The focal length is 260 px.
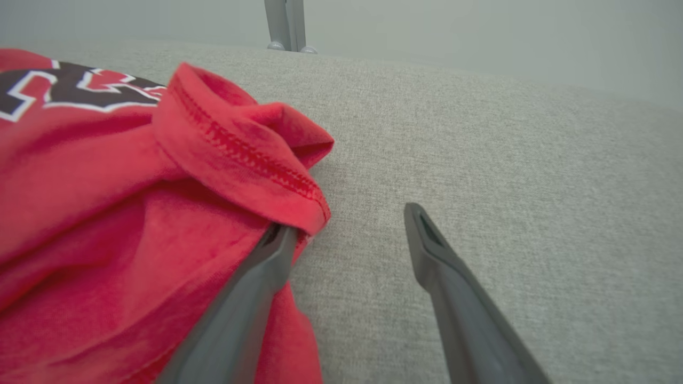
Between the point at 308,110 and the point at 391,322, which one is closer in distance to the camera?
the point at 391,322

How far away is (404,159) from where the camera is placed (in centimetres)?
15.6

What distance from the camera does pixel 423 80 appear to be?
224mm

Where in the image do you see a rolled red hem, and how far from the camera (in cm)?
(240,160), 8.4 cm

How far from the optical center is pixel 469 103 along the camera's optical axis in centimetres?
20.2

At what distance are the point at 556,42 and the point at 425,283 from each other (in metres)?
0.619

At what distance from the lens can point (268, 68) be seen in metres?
0.223

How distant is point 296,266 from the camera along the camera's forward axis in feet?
0.367

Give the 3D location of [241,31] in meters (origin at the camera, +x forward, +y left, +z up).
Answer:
(0.537, 0.205, 0.329)

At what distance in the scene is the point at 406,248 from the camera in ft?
0.395

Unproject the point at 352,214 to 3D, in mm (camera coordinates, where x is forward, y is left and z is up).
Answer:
(130, -6, -12)

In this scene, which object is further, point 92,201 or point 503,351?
point 92,201

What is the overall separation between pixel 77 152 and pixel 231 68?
166 millimetres

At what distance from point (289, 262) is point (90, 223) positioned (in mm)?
64

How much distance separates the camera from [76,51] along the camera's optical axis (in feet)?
0.762

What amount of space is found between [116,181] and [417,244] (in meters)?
0.097

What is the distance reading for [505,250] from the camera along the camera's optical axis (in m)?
0.123

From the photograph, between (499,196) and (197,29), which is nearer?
(499,196)
